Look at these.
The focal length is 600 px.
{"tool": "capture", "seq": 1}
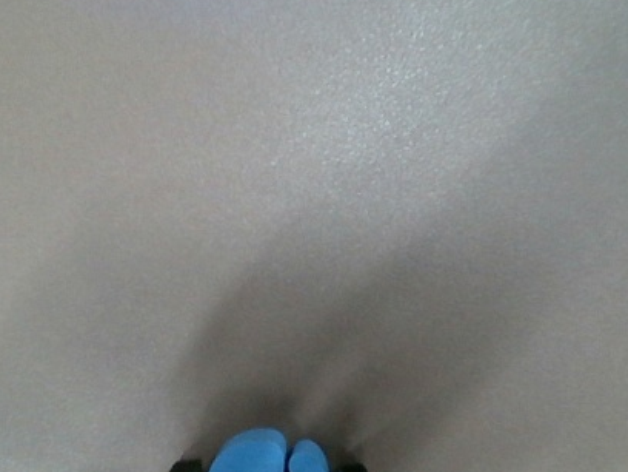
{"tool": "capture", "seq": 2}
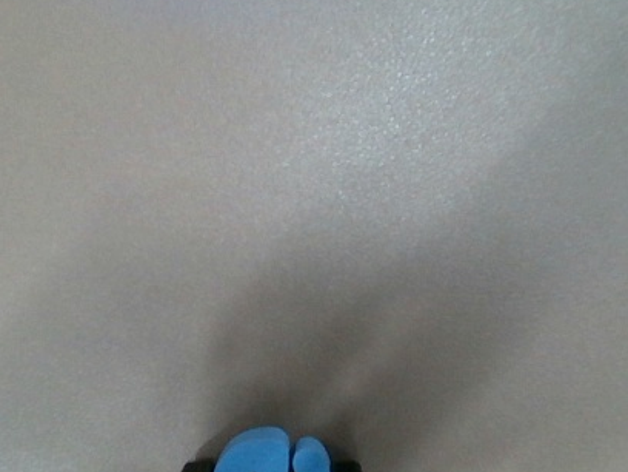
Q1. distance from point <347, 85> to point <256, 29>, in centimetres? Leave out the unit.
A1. 2.7

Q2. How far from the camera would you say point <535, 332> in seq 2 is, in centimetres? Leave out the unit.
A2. 15.0

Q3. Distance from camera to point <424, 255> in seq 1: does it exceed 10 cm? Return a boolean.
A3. true

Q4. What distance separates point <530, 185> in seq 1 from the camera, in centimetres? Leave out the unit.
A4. 14.8

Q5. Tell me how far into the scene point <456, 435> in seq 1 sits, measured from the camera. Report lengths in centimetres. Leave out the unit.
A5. 14.9

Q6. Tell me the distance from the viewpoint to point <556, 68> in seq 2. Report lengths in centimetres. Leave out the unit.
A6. 14.9

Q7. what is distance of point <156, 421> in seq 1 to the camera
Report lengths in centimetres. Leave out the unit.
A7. 15.2

